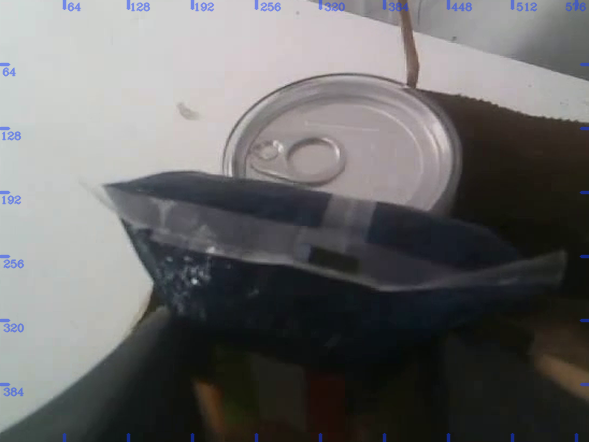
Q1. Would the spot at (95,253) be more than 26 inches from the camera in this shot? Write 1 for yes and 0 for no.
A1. 0

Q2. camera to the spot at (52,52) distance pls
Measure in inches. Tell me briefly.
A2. Roughly 24.5 inches.

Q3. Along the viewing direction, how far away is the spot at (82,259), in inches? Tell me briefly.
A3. It's roughly 18.7 inches from the lens.

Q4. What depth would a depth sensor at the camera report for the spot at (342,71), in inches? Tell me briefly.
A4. Looks like 22.6 inches.

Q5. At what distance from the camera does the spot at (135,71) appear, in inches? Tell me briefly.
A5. Maybe 23.4 inches.

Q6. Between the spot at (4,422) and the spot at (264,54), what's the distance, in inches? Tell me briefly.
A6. Around 17.0 inches, point to point.

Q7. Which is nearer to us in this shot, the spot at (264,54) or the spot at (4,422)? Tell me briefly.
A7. The spot at (4,422), it seems.

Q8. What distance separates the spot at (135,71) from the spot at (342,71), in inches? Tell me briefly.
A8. About 9.1 inches.

